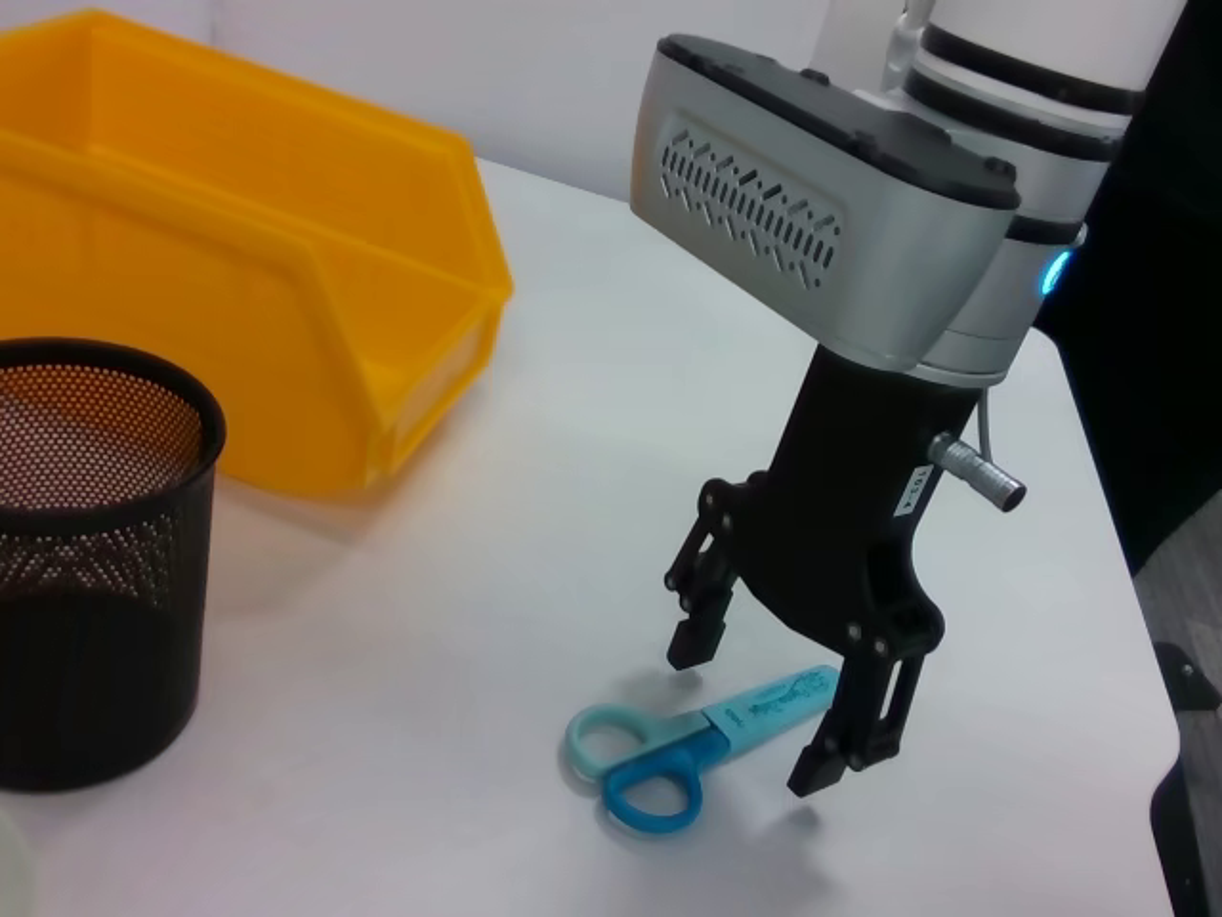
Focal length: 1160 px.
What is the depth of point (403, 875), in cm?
34.2
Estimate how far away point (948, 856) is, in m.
0.40
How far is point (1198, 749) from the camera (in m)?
1.66
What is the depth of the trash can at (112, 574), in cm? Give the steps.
True size ≈ 12.5 cm
Edge pixels: (112, 346), (112, 776)
Size in pixels = 776 - 346 = 430 px
Depth = focal length × true size / size in pixels = 1160 × 12.5 / 430 = 33.7 cm
